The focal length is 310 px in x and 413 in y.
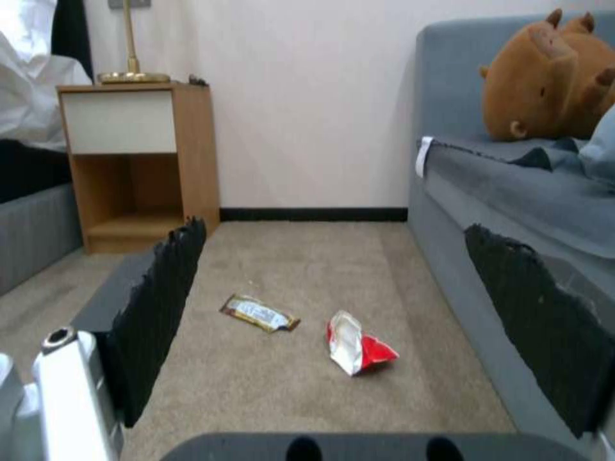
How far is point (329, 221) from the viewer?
137.8cm

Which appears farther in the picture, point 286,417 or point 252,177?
point 252,177

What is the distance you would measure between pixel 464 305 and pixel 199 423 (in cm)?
57.4

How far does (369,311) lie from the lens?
80.3 centimetres

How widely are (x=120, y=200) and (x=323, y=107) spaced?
0.888 meters

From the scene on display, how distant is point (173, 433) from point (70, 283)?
0.678m

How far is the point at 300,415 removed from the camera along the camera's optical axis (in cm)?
54.6

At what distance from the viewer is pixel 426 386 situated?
0.592 m

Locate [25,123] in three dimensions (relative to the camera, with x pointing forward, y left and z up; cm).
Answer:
(93.6, 85.8, 24.7)

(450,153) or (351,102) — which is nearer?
(450,153)

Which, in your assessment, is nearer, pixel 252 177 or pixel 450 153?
pixel 450 153

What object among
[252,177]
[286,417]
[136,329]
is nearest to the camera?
[136,329]

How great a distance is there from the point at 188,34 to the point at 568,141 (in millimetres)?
1298

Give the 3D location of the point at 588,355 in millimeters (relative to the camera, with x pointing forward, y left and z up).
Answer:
(72, -66, -22)

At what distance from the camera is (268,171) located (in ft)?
4.453

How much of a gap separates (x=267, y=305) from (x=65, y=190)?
859 millimetres

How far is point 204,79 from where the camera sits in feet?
4.263

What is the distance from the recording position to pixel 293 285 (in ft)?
3.042

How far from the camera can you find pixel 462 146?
71.9 cm

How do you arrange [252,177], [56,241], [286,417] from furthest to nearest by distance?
[252,177] → [56,241] → [286,417]

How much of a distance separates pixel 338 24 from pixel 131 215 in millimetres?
1012

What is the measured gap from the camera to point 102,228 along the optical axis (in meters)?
1.142

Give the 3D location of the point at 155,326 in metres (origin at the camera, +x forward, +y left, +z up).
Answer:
(0.083, 0.041, -0.019)
